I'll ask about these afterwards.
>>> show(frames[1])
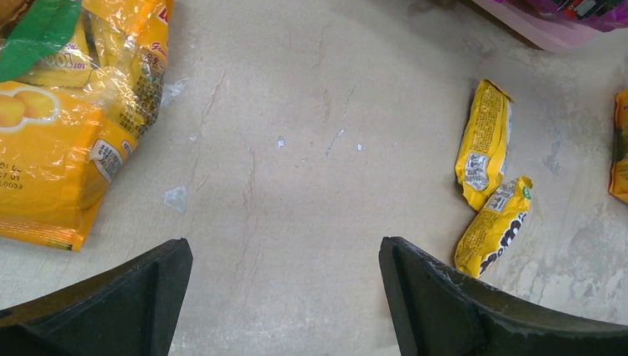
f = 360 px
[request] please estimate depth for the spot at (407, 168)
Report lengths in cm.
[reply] 32.5
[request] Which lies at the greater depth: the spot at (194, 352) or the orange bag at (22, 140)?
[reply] spot at (194, 352)
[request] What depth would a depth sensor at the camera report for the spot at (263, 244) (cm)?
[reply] 26.0
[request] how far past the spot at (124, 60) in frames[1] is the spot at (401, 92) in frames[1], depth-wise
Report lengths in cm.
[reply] 14.2
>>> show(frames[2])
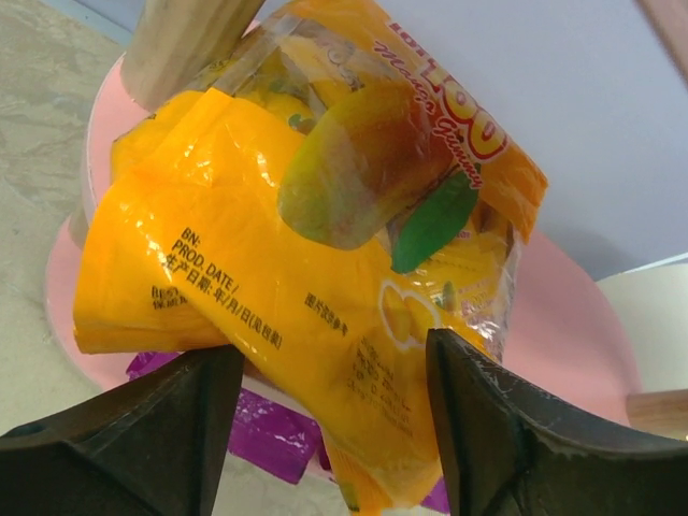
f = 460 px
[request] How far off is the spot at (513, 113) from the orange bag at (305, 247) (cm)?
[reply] 43.5
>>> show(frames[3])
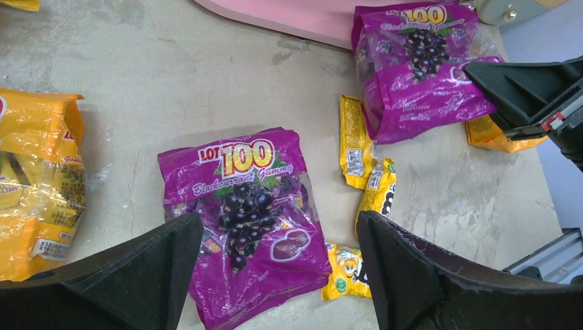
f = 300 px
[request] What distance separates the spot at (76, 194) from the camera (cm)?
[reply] 22.2
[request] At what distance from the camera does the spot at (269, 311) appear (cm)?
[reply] 30.8
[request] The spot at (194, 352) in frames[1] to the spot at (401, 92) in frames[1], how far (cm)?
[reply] 26.7
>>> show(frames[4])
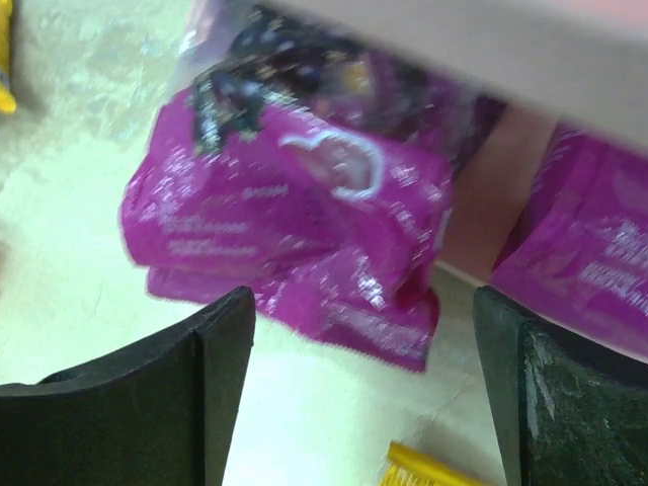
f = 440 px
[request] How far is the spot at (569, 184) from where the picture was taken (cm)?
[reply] 11.9
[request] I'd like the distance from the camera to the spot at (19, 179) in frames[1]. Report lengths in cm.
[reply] 15.4
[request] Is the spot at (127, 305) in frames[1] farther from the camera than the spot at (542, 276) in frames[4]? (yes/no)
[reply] no
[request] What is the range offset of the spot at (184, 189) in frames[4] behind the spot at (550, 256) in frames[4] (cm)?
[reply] 3.2
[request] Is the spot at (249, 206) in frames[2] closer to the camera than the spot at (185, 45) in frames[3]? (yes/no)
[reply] yes
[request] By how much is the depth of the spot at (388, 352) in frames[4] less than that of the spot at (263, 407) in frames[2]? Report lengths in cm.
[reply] 12.7
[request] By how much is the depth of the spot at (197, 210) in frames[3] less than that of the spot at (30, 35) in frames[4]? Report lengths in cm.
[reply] 9.6
